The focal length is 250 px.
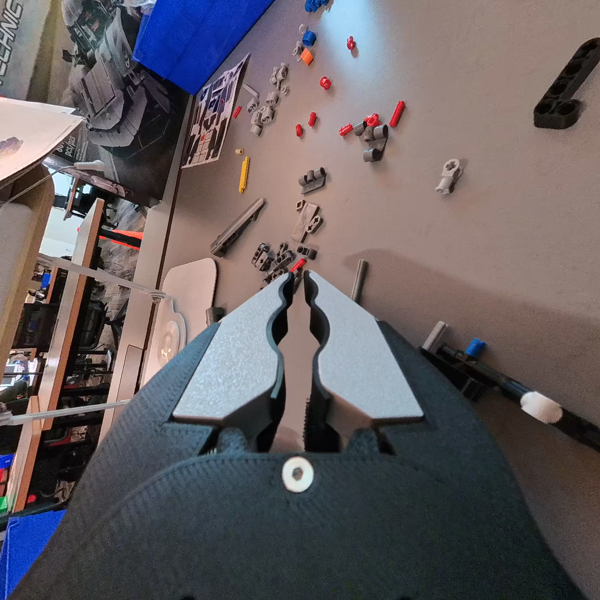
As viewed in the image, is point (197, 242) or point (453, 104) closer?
point (453, 104)

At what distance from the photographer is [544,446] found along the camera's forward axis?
0.320 feet

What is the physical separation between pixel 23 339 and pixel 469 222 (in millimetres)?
3440

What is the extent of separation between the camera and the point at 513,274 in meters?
0.114

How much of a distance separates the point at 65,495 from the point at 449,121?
477.9 centimetres

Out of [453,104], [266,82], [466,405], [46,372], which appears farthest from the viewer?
[46,372]

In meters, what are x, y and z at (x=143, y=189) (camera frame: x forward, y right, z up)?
(0.495, -0.307, 0.217)

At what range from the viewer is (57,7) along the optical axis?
37.6 centimetres

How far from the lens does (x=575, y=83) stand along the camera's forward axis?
10.6 centimetres

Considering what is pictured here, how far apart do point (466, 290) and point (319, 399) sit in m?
0.099

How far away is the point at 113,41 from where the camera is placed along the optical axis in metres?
0.425

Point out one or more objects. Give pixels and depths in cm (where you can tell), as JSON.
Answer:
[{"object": "blue bin", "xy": [195, 36], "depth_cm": 38.0}, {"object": "small red pin", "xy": [298, 264]}, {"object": "grey axle", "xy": [359, 279], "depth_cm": 16.3}, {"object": "grey table", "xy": [471, 247], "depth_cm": 12.7}, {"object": "sticker sheet", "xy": [214, 110], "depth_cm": 39.8}, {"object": "black beam", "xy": [564, 90], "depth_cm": 10.6}]

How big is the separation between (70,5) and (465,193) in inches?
25.20

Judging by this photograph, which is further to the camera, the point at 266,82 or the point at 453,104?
the point at 266,82

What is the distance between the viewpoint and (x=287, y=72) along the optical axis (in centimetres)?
27.6

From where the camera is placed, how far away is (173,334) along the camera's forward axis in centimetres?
32.5

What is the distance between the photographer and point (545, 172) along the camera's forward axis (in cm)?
11.3

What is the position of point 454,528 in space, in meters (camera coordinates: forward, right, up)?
(0.042, 0.026, -0.039)
